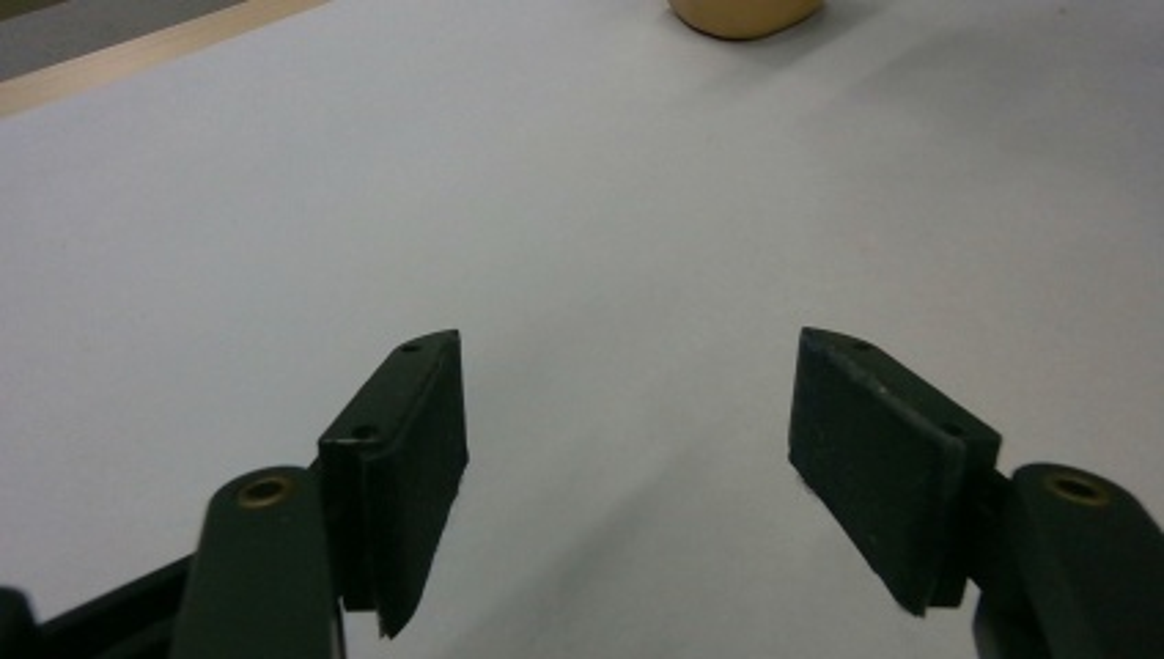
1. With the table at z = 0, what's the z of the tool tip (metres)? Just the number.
0.053
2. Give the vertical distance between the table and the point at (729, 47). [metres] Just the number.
0.000
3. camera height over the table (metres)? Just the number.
0.148
